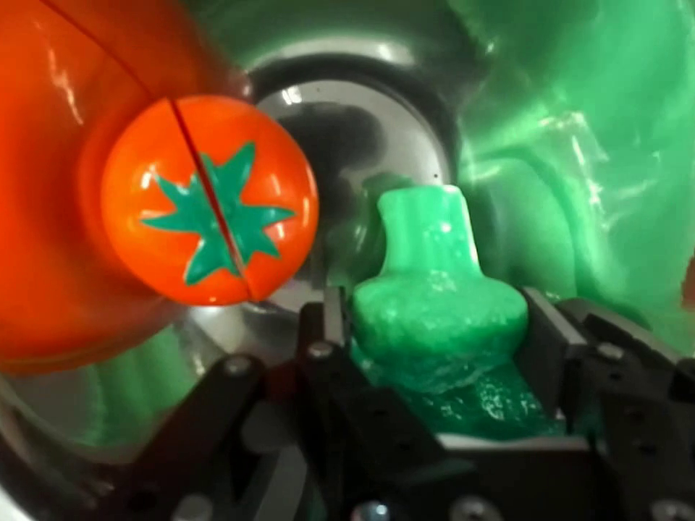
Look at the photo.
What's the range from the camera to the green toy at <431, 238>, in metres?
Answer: 0.164 metres
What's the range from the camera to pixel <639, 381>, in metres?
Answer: 0.116 metres
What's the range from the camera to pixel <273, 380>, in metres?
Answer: 0.119 metres
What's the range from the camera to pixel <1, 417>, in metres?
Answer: 0.125 metres
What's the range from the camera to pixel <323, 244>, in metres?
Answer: 0.192 metres
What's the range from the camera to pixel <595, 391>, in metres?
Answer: 0.108 metres
